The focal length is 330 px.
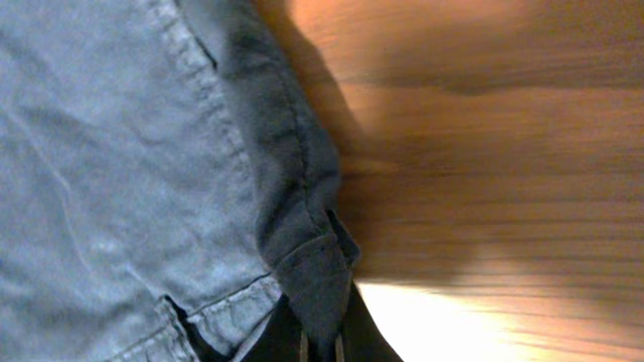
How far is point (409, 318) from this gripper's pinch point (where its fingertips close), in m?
0.03

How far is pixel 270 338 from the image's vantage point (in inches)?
2.43

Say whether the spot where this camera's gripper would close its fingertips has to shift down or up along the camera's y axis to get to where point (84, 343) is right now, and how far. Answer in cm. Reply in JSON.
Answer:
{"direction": "down", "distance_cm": 4.1}

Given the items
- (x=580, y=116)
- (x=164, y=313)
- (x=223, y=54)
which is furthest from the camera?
(x=164, y=313)

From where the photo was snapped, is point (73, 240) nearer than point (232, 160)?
No

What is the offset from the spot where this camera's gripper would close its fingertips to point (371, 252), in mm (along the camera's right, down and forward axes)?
(16, -12, 5)

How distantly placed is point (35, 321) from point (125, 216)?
0.09 metres

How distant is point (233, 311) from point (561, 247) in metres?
0.10

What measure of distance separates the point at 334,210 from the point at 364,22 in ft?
0.18

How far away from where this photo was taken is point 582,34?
0.07m

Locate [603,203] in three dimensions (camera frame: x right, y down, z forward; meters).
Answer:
(0.070, 0.006, 0.080)

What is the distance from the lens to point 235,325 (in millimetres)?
119

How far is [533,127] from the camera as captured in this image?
0.08 metres

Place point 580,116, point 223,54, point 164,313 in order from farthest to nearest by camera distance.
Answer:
point 164,313
point 223,54
point 580,116

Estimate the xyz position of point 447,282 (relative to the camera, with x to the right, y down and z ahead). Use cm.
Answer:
(3.7, 3.0, 9.5)

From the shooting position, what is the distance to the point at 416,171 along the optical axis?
91 mm

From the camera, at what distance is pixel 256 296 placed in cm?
11.3

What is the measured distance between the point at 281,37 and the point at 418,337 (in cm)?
10.0

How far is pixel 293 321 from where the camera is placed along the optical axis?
0.229 ft

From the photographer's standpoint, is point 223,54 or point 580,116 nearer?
point 580,116

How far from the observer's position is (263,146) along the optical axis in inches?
3.95

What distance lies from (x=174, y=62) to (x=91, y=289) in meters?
0.10

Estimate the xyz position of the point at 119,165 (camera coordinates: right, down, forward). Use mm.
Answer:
(-75, -5, 122)

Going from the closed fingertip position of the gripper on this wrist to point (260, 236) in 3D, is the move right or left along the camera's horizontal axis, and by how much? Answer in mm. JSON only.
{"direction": "left", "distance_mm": 18}

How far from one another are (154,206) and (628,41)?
0.14 metres

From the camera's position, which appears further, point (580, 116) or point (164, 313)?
point (164, 313)

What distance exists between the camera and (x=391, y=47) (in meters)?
0.09
